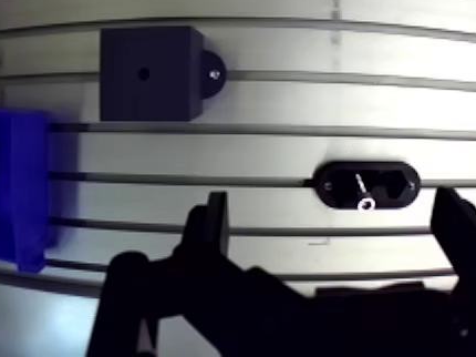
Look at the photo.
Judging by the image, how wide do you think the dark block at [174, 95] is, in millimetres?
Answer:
About 73 millimetres.
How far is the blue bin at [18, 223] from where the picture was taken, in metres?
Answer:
About 0.341 metres.
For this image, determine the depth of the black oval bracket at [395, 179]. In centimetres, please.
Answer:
About 37.7 centimetres.
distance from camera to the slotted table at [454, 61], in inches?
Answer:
About 15.0 inches.
